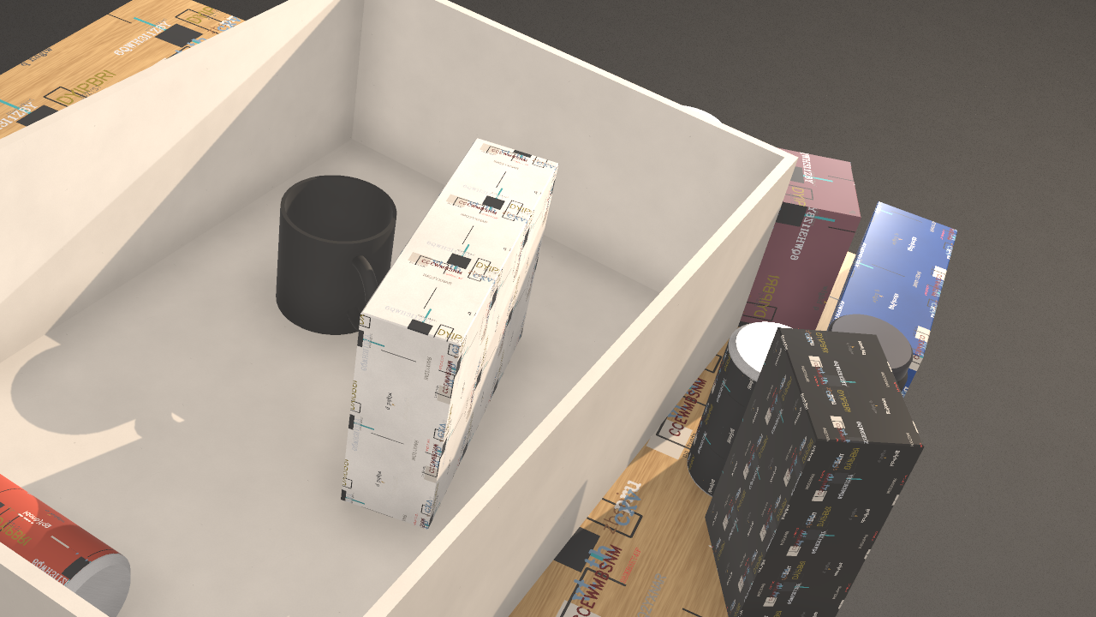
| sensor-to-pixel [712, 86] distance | 300.8 cm |
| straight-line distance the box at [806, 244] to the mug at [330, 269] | 36.9 cm |
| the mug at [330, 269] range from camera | 91.8 cm |
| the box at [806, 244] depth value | 99.8 cm |
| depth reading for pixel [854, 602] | 188.1 cm |
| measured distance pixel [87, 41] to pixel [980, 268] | 193.9 cm |
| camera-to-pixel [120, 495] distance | 81.0 cm |
